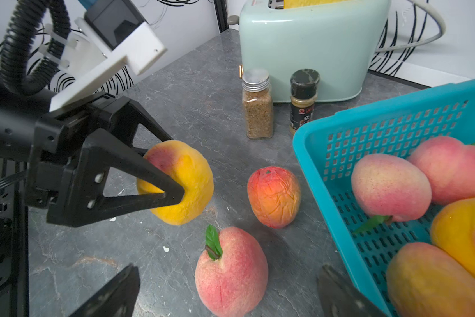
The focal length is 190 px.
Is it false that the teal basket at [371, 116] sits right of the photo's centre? no
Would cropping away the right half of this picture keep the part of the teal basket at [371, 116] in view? no
